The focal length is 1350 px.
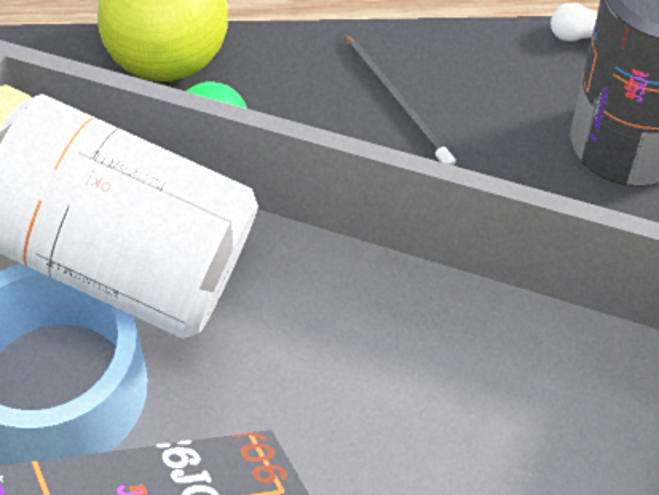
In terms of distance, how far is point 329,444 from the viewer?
0.66 metres

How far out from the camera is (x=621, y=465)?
658mm

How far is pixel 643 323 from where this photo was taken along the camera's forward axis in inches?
27.58

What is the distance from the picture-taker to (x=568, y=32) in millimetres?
801

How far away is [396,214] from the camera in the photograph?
70.1 cm

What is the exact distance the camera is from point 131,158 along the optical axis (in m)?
0.61

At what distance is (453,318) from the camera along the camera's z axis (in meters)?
0.70

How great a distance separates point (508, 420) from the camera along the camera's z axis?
0.67 m

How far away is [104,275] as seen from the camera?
23.82 inches
